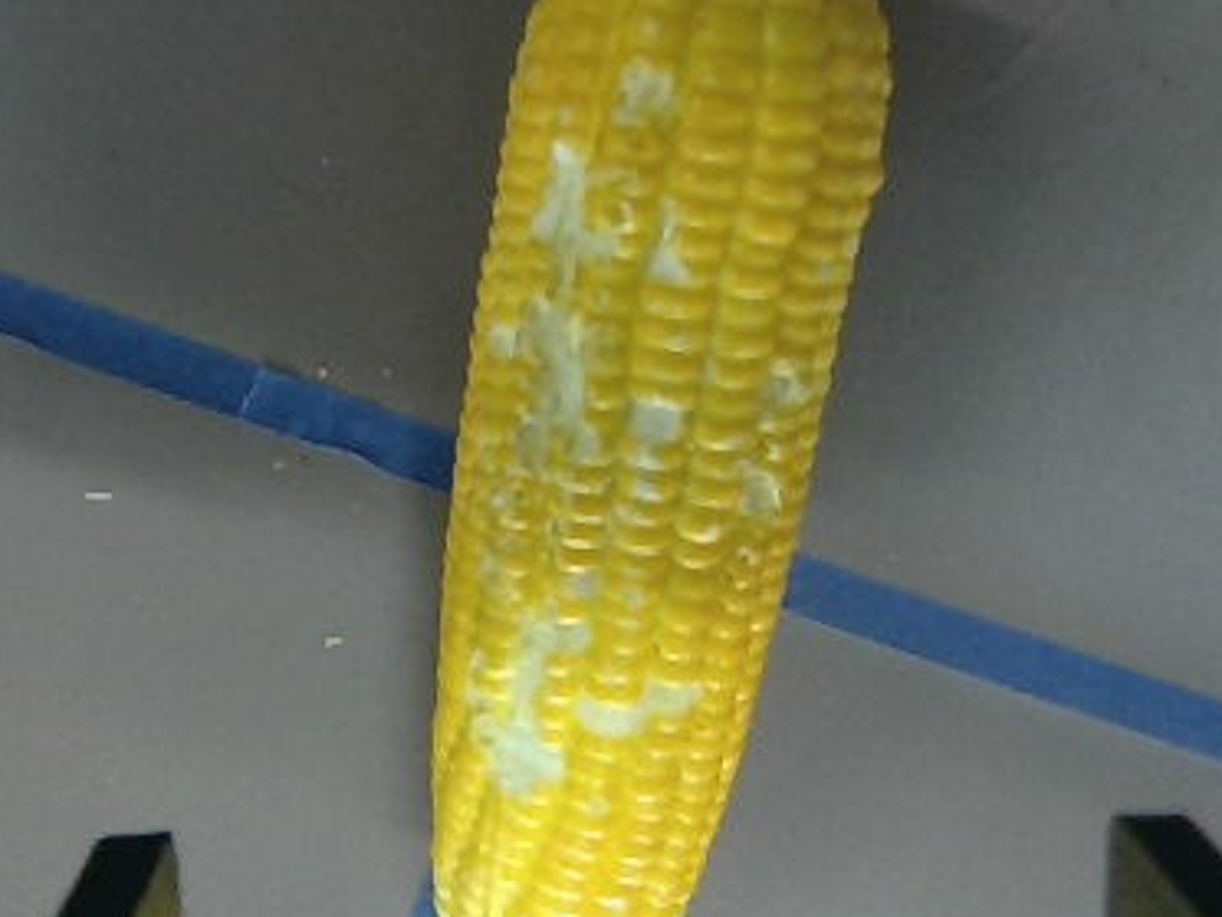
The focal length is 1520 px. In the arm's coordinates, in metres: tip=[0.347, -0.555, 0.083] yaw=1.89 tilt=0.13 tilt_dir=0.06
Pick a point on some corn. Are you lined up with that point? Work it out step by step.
Corn: at (698, 83)
Where the gripper would land: (619, 681)
Gap right in the image ~ 0.009 m
Gap up in the image ~ 0.078 m
Image right, in the arm's axes = (cos(yaw), sin(yaw)) = (cos(1.89), sin(1.89)) = (-0.314, 0.949)
Image up, in the arm's axes = (-sin(yaw), cos(yaw)) = (-0.949, -0.314)
Move = gap right * image right + gap up * image up = 0.009 * (-0.314, 0.949) + 0.078 * (-0.949, -0.314) = (-0.077, -0.016) m
Target = tip + move = (0.347, -0.555) + (-0.077, -0.016) = (0.270, -0.571) m
Distance to move = sqrt((-0.077)**2 + (-0.016)**2) = 0.079 m
Lined up (within 0.02 m)? 0.079 >= 0.02, so no
